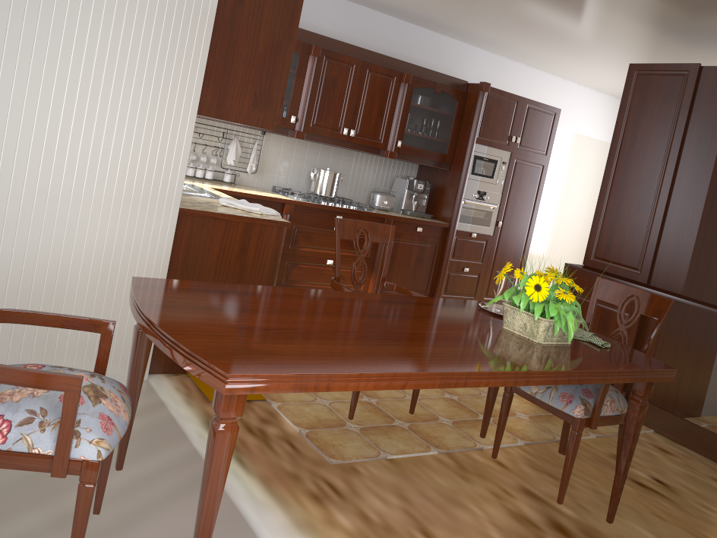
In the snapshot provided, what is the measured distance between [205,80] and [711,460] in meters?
3.32

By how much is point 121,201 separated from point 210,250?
0.62m

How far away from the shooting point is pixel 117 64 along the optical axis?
99.6 inches

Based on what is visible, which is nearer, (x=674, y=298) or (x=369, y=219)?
(x=674, y=298)

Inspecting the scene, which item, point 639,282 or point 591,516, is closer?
point 591,516

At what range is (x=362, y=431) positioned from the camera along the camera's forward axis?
3136 millimetres

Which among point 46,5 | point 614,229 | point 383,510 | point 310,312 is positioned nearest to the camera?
point 310,312

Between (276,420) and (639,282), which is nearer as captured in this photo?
(276,420)

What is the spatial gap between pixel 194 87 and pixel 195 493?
5.54 ft

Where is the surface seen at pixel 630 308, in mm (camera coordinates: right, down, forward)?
(1663, 236, 4128)

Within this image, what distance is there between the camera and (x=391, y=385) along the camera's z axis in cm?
156

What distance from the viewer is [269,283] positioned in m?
3.51

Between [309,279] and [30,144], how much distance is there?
9.73ft

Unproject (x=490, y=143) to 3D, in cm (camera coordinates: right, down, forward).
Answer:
(114, -109, 575)

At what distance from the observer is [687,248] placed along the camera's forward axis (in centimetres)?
404

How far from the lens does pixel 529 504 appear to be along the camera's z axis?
2789 millimetres

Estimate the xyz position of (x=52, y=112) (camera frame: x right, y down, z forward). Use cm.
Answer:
(-108, -55, 234)

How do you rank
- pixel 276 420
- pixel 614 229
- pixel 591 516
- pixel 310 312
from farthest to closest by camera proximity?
pixel 614 229, pixel 276 420, pixel 591 516, pixel 310 312

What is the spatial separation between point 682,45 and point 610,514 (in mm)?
3618

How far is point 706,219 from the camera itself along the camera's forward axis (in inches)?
158

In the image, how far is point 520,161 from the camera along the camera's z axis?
19.7 feet

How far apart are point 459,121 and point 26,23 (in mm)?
4040

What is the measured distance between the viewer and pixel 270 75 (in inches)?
128
